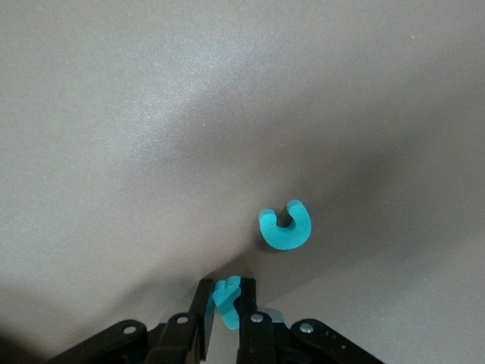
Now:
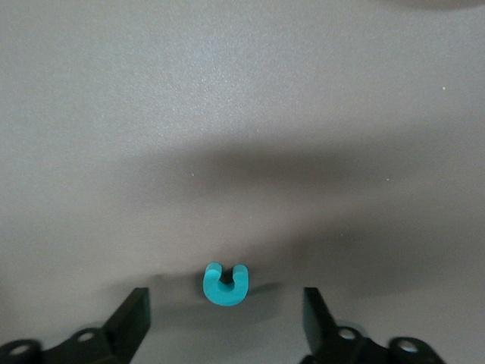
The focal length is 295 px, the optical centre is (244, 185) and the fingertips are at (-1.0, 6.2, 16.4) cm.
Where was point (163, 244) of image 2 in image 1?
[205, 212]
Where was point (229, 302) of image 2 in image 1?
[298, 242]
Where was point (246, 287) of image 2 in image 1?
[308, 218]
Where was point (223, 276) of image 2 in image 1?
[279, 219]
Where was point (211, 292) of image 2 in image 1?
[274, 239]
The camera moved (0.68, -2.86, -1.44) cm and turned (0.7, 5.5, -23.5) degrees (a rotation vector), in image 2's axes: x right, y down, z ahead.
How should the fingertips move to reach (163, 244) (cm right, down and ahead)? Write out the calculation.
In image 1: (205, 212)
Lens distortion: small
With the camera's turn undone = (205, 212) rotated by (-0.7, -5.5, 23.5) degrees = (168, 192)
Shift in y = 192 - 244 = -52 px
Pixels from centre = 192 - 185 = 7 px
Depth = (focal length * move down - pixels from centre * move ahead) / shift = (295 * (-2.86) - 7 * (-1.44)) / (-52) = (-843.7 - (-10.08)) / (-52) = -833.62 / (-52) = 16.0 cm
Right of the camera = (x - centre x) * depth / focal length = (163 - 244) * 16.0 / 295 = -4.4 cm
Down from the camera = (y - centre y) * depth / focal length = (244 - 185) * 16.0 / 295 = 3.2 cm
Offset = (right, down, depth) - fingertips = (-4.4, 3.2, 16.0) - (-1.0, 6.2, 16.4) = (-3.4, -3.0, -0.4) cm
Between the fingers? no
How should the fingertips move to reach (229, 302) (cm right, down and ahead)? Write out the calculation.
In image 1: (298, 242)
Lens distortion: small
With the camera's turn undone = (298, 242) rotated by (-0.7, -5.5, 23.5) degrees = (242, 256)
Shift in y = 256 - 302 = -46 px
Pixels from centre = 256 - 185 = 71 px
Depth = (focal length * move down - pixels from centre * move ahead) / shift = (295 * (-2.86) - 71 * (-1.44)) / (-46) = (-843.7 - (-102.24)) / (-46) = -741.46 / (-46) = 16.1 cm
Right of the camera = (x - centre x) * depth / focal length = (229 - 244) * 16.1 / 295 = -0.8 cm
Down from the camera = (y - centre y) * depth / focal length = (302 - 185) * 16.1 / 295 = 6.4 cm
Offset = (right, down, depth) - fingertips = (-0.8, 6.4, 16.1) - (-1.0, 6.2, 16.4) = (0.2, 0.2, -0.3) cm
Between the fingers? yes
